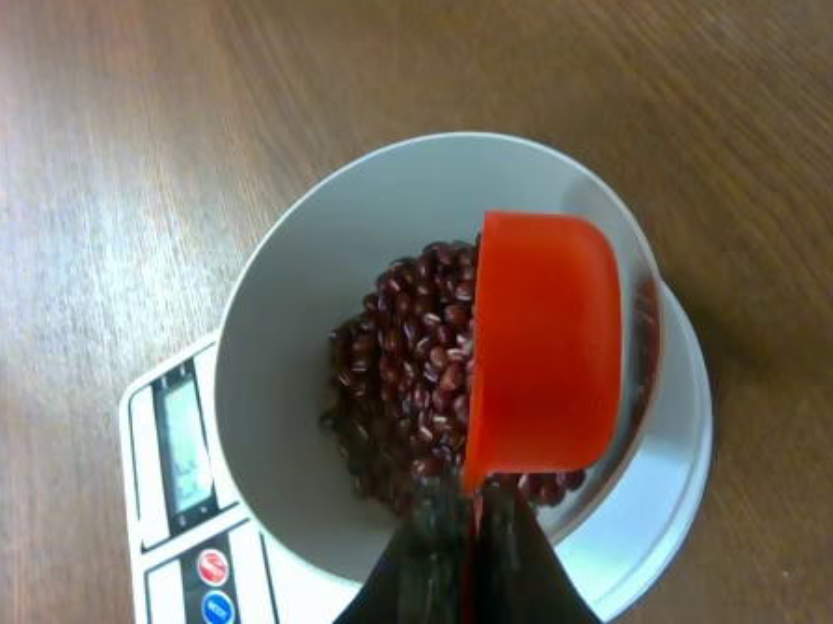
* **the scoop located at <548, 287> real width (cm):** 3
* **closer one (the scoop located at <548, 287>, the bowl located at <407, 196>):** scoop
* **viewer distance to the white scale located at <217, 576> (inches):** 8
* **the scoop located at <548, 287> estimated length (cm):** 5
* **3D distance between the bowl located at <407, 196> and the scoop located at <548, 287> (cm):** 9
